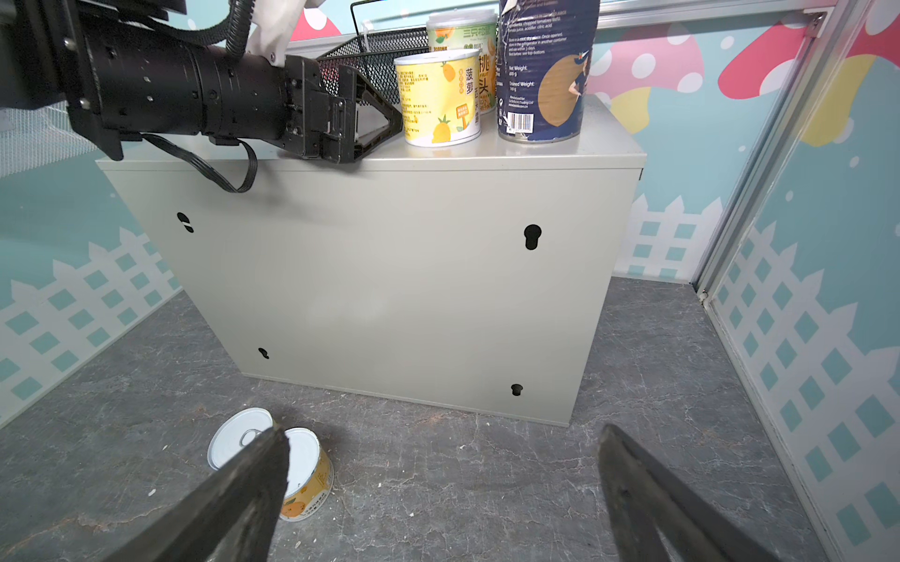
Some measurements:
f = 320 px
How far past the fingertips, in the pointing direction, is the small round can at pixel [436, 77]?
approximately 9.0 in

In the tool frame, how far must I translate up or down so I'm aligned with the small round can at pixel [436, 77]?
up 4.0 in

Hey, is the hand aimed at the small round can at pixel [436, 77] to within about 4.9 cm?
no

